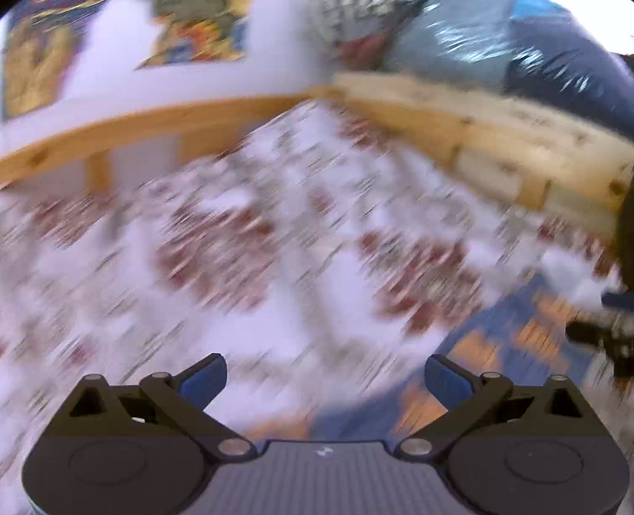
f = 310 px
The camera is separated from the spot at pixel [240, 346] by 26.9 centimetres.
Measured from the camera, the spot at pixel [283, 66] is 64.9 centimetres away.
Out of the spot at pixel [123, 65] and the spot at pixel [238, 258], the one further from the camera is the spot at pixel [123, 65].
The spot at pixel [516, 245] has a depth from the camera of 30.9 centimetres.
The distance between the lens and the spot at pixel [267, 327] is 28.6 centimetres.
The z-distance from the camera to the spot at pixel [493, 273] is 31.6 centimetres.
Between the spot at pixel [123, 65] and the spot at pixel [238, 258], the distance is 48.4 centimetres.
